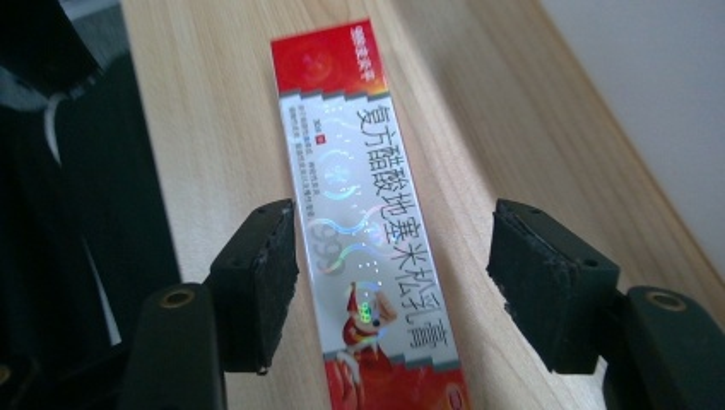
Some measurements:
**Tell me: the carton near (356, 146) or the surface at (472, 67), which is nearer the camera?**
It looks like the carton near (356, 146) is nearer.

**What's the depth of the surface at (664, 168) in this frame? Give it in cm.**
Its depth is about 13.8 cm.

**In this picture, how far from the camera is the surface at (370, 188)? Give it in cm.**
About 12.2 cm from the camera.

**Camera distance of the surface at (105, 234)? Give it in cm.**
The depth is 21.6 cm.

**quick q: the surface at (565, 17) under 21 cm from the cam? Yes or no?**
Yes.

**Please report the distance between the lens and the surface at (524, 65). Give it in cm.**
The camera is 15.4 cm from the surface at (524, 65).

